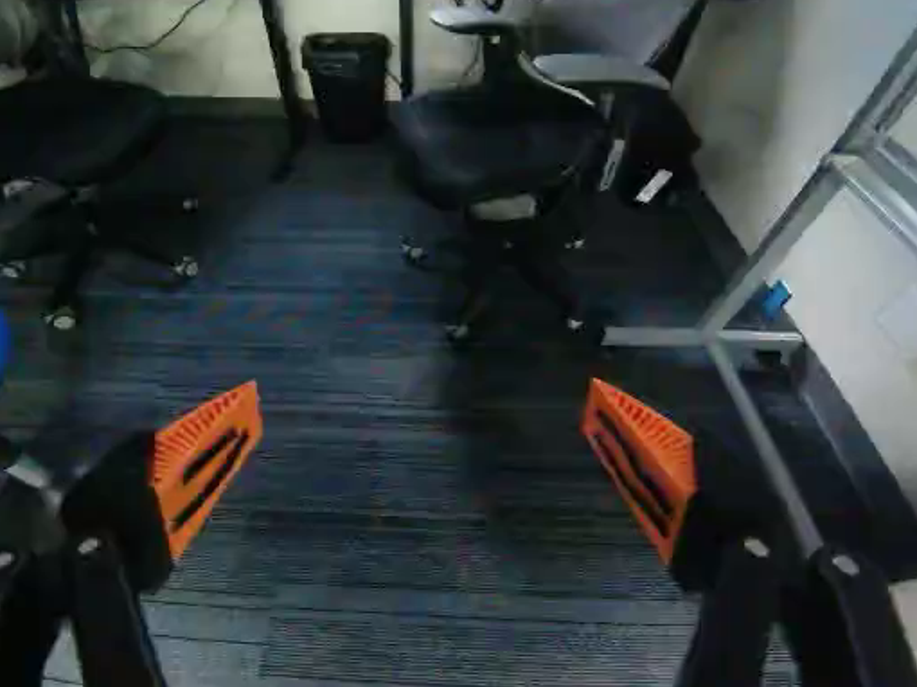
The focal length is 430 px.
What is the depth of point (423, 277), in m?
1.452
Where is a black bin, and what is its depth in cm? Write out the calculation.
Pixel: (346, 65)
Edge pixels: (313, 87), (385, 87)
Size in pixels = 385 - 313 = 72 px
True size ≈ 31.5 cm
Depth = focal length · true size / size in pixels = 430 · 31.5 / 72 = 188.1 cm
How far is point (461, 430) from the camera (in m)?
1.093
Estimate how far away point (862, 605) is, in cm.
8.7
